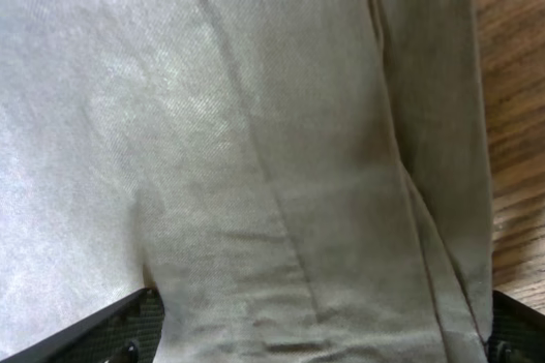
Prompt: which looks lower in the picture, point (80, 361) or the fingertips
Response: point (80, 361)

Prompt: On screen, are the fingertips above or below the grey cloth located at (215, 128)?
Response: below

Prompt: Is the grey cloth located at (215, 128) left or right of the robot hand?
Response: left

